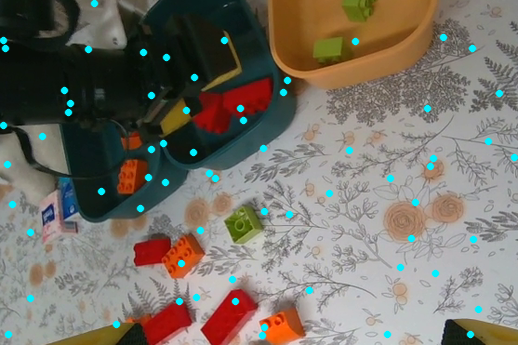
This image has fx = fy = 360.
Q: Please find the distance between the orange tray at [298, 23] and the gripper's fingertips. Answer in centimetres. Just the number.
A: 39.8
